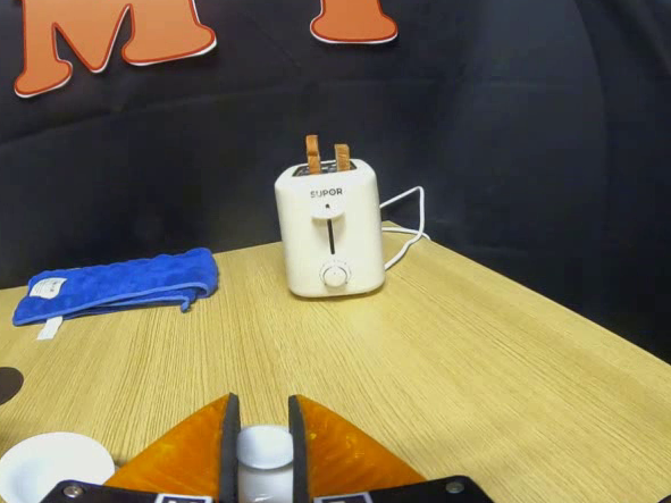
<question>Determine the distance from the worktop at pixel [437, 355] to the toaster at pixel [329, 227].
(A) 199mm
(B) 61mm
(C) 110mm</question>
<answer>A</answer>
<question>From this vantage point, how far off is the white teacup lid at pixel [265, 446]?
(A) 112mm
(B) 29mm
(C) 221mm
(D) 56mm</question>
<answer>A</answer>
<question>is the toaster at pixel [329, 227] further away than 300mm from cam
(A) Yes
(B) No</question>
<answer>A</answer>
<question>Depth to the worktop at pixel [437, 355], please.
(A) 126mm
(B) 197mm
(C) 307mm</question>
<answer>C</answer>
